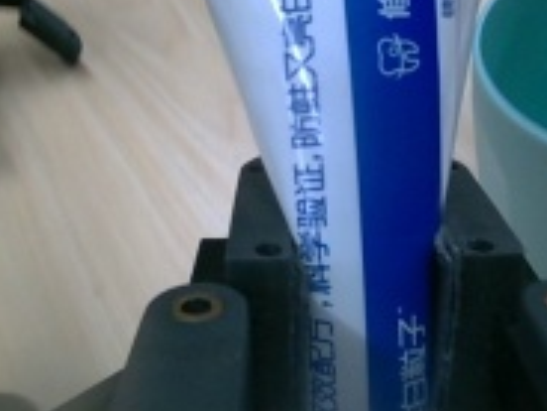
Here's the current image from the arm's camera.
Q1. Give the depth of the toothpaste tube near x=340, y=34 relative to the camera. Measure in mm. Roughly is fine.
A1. About 76 mm.

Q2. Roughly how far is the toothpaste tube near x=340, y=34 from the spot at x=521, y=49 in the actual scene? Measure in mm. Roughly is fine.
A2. I get 150 mm.

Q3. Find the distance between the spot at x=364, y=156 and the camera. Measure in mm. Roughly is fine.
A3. Estimated at 80 mm.

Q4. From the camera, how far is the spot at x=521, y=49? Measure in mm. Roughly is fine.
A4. It's roughly 204 mm from the lens.

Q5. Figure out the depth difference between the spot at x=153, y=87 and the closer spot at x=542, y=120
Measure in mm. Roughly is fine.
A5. Estimated 120 mm.

